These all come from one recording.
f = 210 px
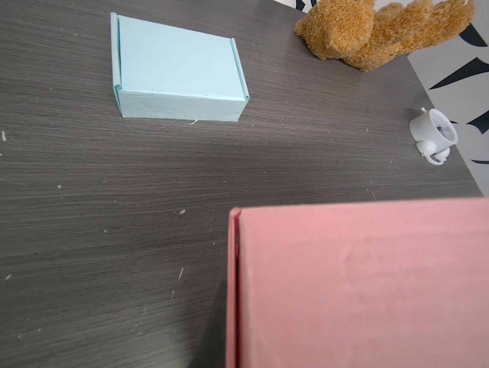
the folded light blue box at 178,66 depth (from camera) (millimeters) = 236
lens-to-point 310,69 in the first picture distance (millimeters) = 413
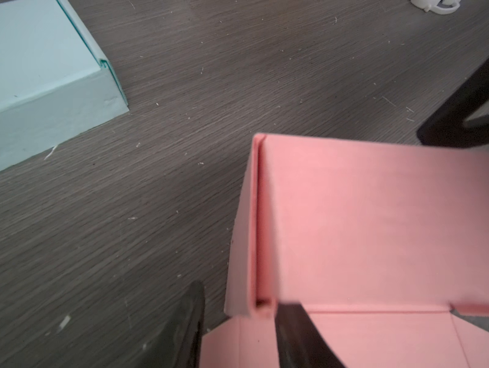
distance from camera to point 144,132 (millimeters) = 169
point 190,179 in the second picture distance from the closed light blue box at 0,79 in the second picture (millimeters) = 133
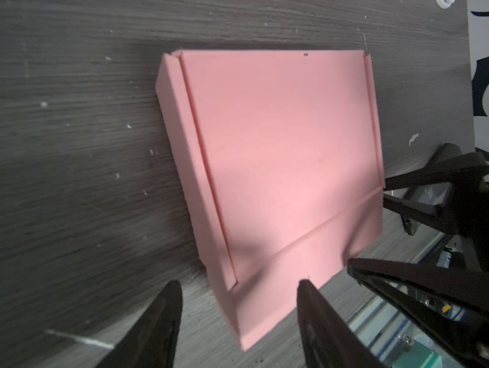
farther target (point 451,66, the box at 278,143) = point 451,66
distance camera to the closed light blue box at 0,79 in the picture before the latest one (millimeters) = 123
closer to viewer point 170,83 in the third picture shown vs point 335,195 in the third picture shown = point 170,83 in the third picture shown
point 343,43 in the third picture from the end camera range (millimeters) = 358
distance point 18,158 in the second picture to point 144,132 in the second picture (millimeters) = 88
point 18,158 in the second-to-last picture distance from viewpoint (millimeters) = 144
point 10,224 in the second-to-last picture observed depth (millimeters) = 130
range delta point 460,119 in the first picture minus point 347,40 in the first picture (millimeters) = 223
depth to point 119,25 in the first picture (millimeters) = 222
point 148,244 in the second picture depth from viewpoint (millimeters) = 137
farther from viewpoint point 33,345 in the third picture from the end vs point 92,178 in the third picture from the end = point 92,178 in the third picture from the end
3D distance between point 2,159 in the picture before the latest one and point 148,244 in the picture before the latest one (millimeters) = 118
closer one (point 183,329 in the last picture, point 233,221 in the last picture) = point 233,221 in the last picture
